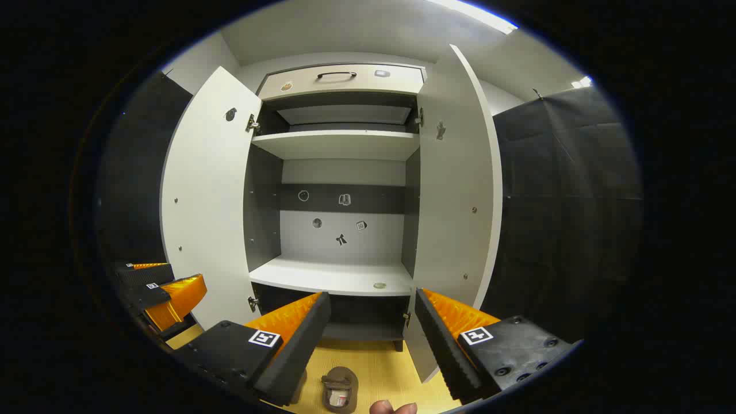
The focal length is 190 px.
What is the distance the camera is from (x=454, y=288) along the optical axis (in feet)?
0.747

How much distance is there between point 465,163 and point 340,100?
450mm

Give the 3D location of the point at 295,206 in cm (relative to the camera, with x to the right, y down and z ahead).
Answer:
(-29.8, -2.2, 70.4)

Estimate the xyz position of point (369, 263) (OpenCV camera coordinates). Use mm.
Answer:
(1, 220, 657)

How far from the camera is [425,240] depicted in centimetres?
38.2

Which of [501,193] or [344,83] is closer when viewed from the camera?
[501,193]

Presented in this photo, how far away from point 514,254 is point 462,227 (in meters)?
0.876

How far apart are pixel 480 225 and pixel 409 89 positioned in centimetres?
45.8

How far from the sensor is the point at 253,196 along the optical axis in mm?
480

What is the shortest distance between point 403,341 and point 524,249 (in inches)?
30.93

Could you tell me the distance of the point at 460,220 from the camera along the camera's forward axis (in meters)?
0.239

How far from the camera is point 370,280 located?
19.53 inches

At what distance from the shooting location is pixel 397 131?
682 mm

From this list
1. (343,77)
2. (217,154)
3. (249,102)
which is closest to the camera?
(217,154)

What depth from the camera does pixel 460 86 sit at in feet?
0.629

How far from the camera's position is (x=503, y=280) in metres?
0.784

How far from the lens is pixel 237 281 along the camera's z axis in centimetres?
36.1

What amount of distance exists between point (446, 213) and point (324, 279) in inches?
15.39

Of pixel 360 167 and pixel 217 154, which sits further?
pixel 360 167

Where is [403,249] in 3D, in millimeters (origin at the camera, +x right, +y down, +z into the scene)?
(130, 166, 678)

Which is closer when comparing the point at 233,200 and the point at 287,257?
the point at 233,200

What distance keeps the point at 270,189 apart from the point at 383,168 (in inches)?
17.54

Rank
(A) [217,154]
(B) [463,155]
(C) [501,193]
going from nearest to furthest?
(C) [501,193], (B) [463,155], (A) [217,154]
